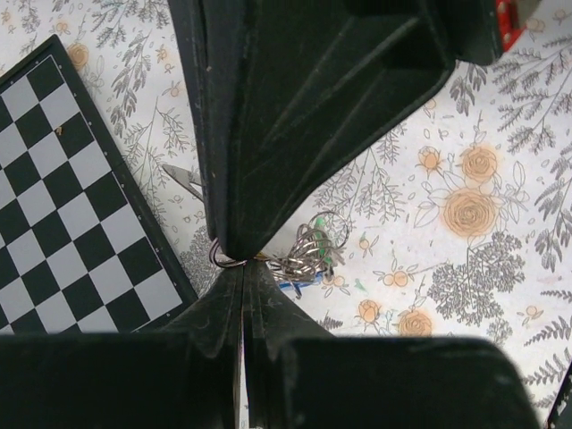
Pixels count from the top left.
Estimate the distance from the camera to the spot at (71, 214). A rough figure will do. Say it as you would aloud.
thirty-six centimetres
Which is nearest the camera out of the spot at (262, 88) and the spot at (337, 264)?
the spot at (262, 88)
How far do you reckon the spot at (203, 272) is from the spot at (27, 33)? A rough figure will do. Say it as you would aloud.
thirty-three centimetres
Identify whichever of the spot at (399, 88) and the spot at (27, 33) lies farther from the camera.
the spot at (27, 33)
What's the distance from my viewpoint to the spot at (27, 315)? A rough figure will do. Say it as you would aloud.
thirty-six centimetres
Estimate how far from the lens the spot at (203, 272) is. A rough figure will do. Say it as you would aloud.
thirty-six centimetres
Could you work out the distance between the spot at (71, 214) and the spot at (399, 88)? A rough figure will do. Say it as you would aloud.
thirty-five centimetres
